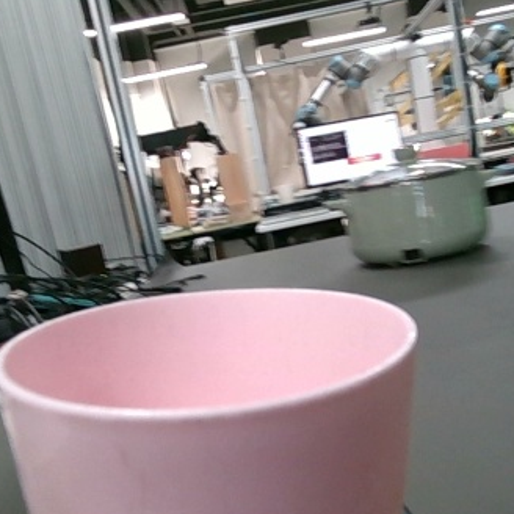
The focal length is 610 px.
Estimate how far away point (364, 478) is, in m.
0.091
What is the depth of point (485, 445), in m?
0.370
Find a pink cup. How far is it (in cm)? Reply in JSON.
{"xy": [210, 439], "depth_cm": 7.8}
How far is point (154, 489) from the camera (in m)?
0.080
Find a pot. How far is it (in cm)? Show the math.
Pixel: (412, 212)
Edge pixels: (349, 221), (484, 186)
Size in pixels = √((484 − 349)² + (221 − 186)²) = 139 px
Physical size ≈ 23.0 cm
Depth = focal length × physical size / size in pixels = 610 × 23.0 / 139 = 100.9 cm
